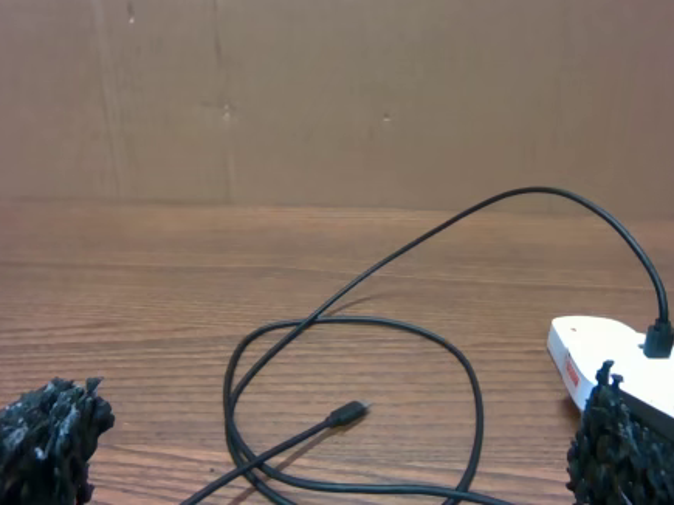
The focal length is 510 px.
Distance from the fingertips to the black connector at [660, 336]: 0.269 metres.
